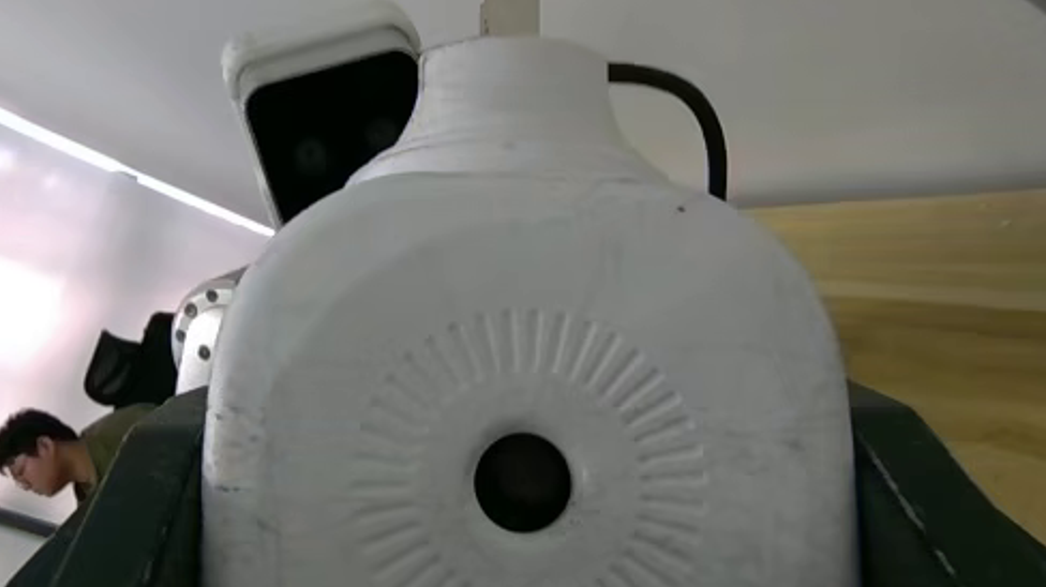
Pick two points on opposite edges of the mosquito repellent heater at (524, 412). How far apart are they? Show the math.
Physical span ≈ 5.5 cm
Edges: (208, 412), (847, 412)
Span in pixels = 847 - 208 = 639 px
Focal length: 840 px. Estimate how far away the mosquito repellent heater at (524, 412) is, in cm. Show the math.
Depth = focal length × physical span / span in pixels = 840 × 5.5 / 639 = 7.2 cm
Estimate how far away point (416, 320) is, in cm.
7.1
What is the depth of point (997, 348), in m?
0.339
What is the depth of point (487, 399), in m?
0.071
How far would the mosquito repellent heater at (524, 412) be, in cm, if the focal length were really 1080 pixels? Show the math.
Depth = focal length × physical span / span in pixels = 1080 × 5.5 / 639 = 9.3 cm
